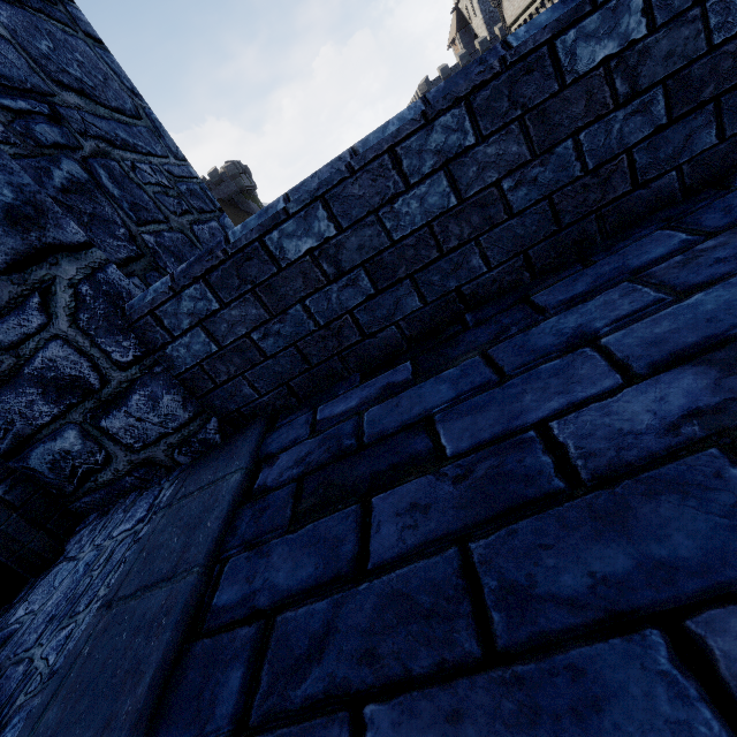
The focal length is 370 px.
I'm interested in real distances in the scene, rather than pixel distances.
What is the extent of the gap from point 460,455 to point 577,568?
0.49 m

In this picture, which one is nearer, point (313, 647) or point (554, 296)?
point (313, 647)

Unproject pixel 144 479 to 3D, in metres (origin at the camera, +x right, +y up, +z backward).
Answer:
(-1.51, -0.75, -2.48)

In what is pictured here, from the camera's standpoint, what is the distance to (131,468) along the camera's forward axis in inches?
95.3

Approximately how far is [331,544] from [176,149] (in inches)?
191

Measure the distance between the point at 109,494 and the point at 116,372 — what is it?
1.01 meters

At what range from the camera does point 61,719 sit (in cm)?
117

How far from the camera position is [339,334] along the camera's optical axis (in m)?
2.11

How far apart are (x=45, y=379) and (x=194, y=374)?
807 millimetres

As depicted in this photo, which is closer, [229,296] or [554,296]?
[554,296]

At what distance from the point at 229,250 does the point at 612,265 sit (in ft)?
6.01

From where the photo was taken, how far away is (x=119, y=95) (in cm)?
367

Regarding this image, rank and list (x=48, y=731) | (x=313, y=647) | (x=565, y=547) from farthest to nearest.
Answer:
(x=48, y=731), (x=313, y=647), (x=565, y=547)

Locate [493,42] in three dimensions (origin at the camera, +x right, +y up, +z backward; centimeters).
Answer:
(1774, 4635, -5231)

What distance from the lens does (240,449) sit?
83.2 inches

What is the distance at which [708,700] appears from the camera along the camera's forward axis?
556 mm

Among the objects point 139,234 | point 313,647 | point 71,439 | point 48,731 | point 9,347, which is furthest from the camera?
point 139,234

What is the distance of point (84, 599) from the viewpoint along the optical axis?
5.61 feet

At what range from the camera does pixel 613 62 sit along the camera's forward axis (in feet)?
5.08

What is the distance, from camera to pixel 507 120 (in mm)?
1642

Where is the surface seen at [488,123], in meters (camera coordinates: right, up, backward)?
(0.54, 1.09, -1.65)

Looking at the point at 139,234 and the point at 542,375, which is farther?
the point at 139,234

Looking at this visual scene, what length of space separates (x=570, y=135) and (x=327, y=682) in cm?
221
